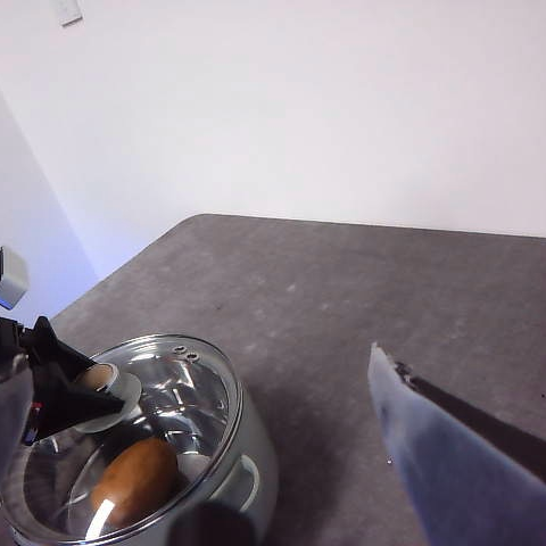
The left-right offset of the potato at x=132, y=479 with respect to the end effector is 6.4 centimetres to the left.
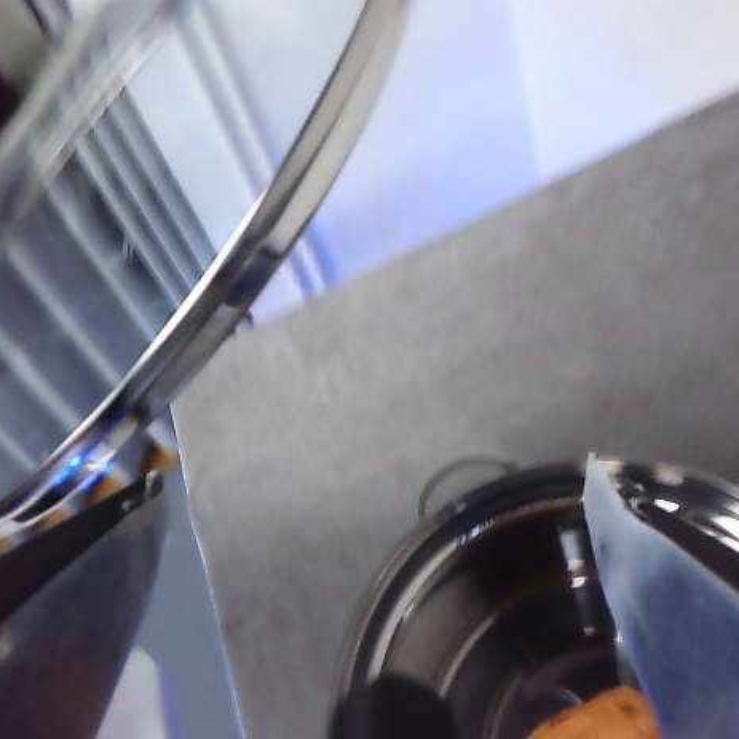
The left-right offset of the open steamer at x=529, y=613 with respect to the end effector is 8.6 centimetres to the right.
